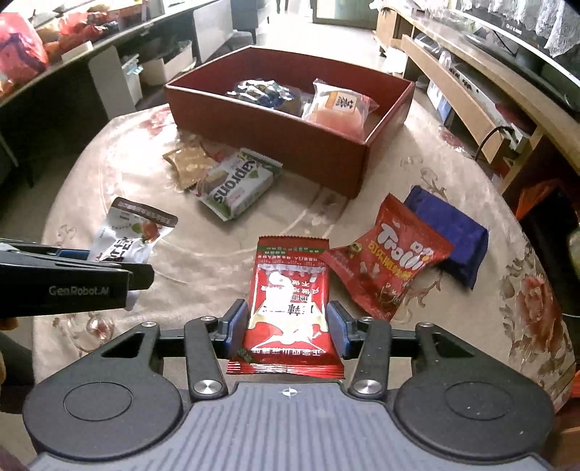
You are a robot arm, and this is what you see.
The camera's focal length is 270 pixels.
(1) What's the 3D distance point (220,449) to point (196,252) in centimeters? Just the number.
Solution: 21.1
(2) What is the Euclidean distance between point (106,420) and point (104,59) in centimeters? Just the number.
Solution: 72.5
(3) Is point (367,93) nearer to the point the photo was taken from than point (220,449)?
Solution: No
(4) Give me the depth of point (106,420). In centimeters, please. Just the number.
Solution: 3.7
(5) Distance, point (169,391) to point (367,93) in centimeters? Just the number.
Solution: 39.3
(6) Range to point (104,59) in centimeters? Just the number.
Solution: 41.1
